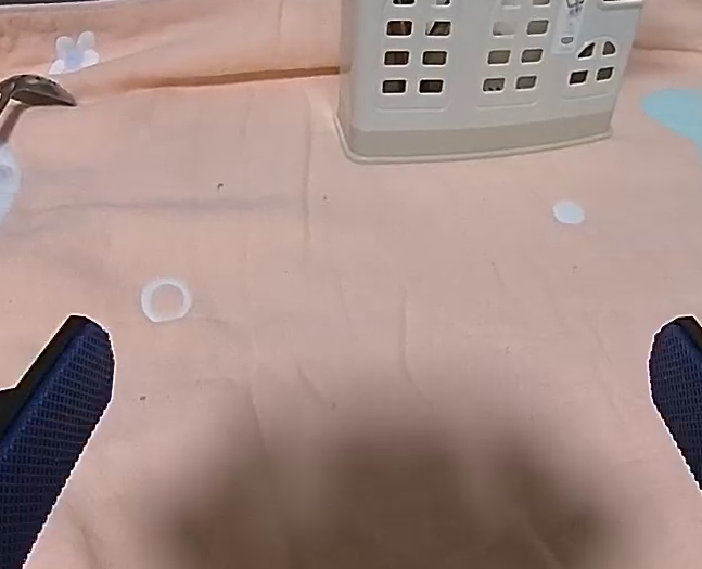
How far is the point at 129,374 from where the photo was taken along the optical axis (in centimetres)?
29.4

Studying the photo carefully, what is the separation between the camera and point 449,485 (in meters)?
0.265

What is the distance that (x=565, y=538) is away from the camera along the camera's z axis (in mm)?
247

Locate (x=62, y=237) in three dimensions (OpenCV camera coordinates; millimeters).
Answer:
(-156, -19, 339)

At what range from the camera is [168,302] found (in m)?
0.323

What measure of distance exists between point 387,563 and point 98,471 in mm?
121

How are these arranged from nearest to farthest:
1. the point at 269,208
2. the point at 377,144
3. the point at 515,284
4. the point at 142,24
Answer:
the point at 515,284, the point at 269,208, the point at 377,144, the point at 142,24

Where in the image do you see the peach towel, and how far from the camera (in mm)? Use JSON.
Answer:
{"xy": [375, 465], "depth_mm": 271}

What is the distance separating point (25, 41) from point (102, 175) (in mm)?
164

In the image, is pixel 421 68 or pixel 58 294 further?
pixel 421 68

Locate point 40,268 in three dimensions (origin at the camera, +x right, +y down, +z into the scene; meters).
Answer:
(-0.161, -0.002, 0.323)

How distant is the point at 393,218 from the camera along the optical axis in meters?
0.374

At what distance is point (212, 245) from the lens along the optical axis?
1.154ft

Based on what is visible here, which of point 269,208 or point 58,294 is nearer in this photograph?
point 58,294

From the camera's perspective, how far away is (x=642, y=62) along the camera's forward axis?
1.684ft

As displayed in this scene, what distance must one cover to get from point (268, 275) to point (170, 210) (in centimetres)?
7.4

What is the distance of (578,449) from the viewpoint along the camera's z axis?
27.6 cm

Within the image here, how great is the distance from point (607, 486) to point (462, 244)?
15.7 cm
